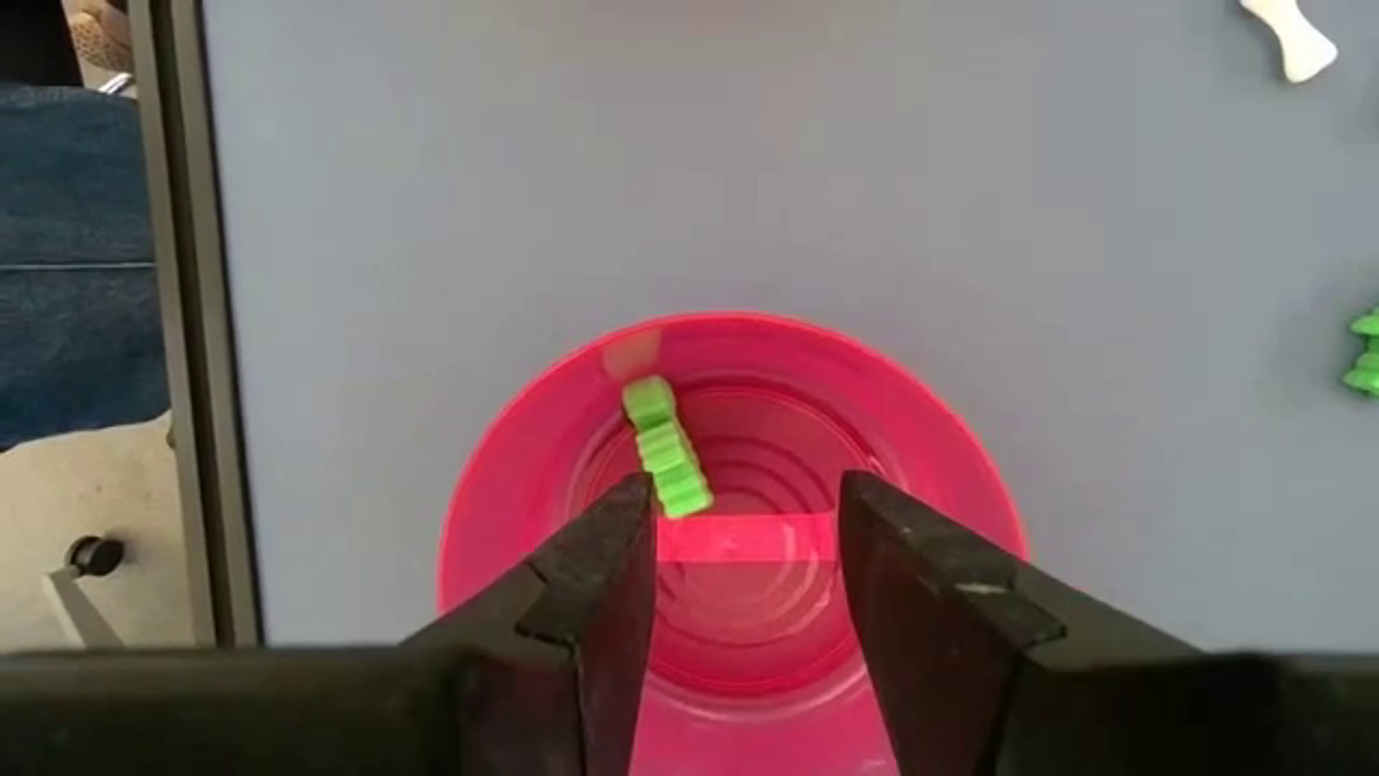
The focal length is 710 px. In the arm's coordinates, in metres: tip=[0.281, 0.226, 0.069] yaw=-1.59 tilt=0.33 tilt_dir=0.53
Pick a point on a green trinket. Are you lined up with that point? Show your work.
Green trinket: pixel (666, 449)
Where the gripper would land: (778, 437)
Error right in the picture ≈ -0.025 m
Error up in the picture ≈ 0.000 m
Picture right, in the arm's axes = (cos(yaw), sin(yaw)) = (cos(-1.59), sin(-1.59)) = (-0.019, -1.000)
Picture up, in the arm's axes = (-sin(yaw), cos(yaw)) = (1.000, -0.019)
Move = error right × picture right + error up × picture up = -0.025 × (-0.019, -1.000) + 0.000 × (1.000, -0.019) = (0.000, 0.025) m
New position = tip + move = (0.281, 0.226) + (0.000, 0.025) = (0.281, 0.251) m
Distance to move = √(0.000² + 0.025²) = 0.025 m
Lined up (within 0.02 m)? 0.025 ≥ 0.02, so no
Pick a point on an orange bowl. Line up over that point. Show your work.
Orange bowl: pixel (729, 518)
Where the gripper would land: (778, 437)
Error right in the picture ≈ -0.013 m
Error up in the picture ≈ -0.020 m
Picture right, in the arm's axes = (cos(yaw), sin(yaw)) = (cos(-1.59), sin(-1.59)) = (-0.019, -1.000)
Picture up, in the arm's axes = (-sin(yaw), cos(yaw)) = (1.000, -0.019)
Move = error right × picture right + error up × picture up = -0.013 × (-0.019, -1.000) + (-0.020) × (1.000, -0.019) = (-0.020, 0.013) m
New position = tip + move = (0.281, 0.226) + (-0.020, 0.013) = (0.261, 0.239) m
Distance to move = √((-0.020)² + 0.013²) = 0.024 m
Lined up already (within 0.02 m)? 0.024 ≥ 0.02, so no
